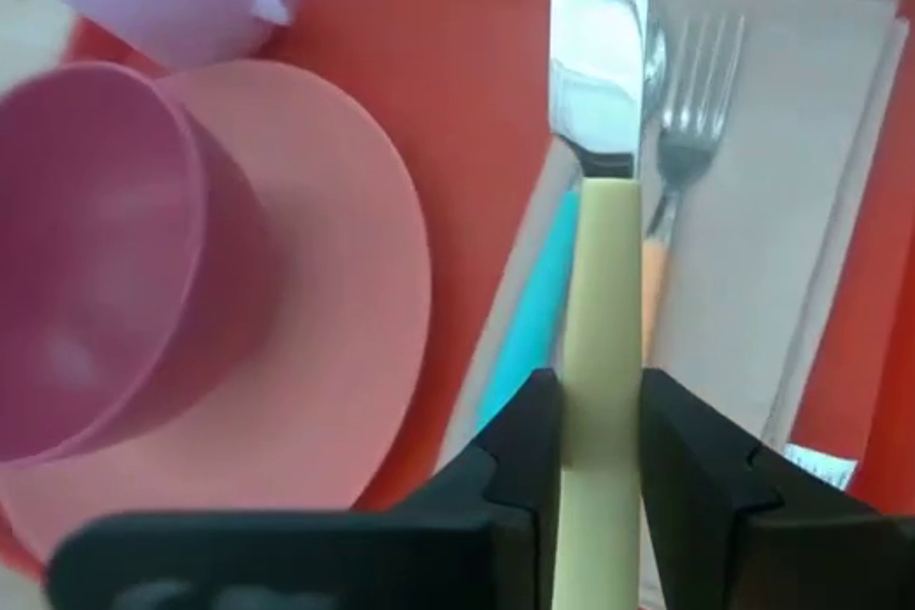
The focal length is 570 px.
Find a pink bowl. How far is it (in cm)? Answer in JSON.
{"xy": [130, 256], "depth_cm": 26.4}
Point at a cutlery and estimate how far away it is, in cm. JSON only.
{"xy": [695, 114], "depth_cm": 22.6}
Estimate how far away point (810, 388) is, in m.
0.194
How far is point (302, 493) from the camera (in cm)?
23.4
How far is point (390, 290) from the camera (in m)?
0.243
